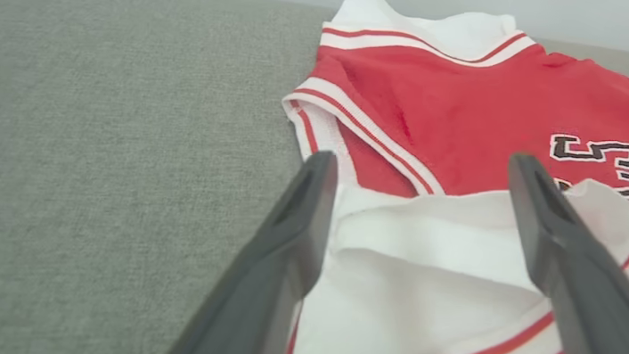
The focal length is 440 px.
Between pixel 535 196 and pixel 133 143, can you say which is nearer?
pixel 535 196

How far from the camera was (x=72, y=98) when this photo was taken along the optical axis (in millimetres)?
221

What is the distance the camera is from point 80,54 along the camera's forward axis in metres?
0.247

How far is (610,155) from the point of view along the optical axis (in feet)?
0.759

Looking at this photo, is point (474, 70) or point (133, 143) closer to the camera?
point (133, 143)

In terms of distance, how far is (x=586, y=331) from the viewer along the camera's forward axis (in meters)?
0.062

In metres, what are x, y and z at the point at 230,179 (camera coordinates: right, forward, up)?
(-0.034, 0.194, -0.001)

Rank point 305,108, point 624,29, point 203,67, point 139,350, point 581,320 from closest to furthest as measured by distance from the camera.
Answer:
point 581,320 < point 139,350 < point 305,108 < point 203,67 < point 624,29

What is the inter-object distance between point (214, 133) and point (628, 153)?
0.793ft

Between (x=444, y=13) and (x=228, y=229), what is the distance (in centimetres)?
44.4

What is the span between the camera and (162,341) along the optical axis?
0.149m

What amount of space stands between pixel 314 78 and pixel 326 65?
14mm

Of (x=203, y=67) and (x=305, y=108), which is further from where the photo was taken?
(x=203, y=67)

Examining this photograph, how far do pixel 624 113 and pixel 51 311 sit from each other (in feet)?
1.081

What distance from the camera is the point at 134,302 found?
0.513ft

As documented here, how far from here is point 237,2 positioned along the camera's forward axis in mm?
338

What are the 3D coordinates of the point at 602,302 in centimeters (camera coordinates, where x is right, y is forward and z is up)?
(4.6, 6.2, -2.1)

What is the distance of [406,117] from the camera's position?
0.744 ft

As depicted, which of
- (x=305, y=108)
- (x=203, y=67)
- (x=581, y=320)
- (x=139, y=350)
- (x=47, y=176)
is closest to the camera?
(x=581, y=320)

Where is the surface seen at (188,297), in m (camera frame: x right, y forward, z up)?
(-0.041, 0.158, -0.040)

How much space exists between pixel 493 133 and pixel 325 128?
9.6cm

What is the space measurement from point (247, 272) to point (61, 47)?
227 millimetres

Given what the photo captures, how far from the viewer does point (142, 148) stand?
7.96 inches
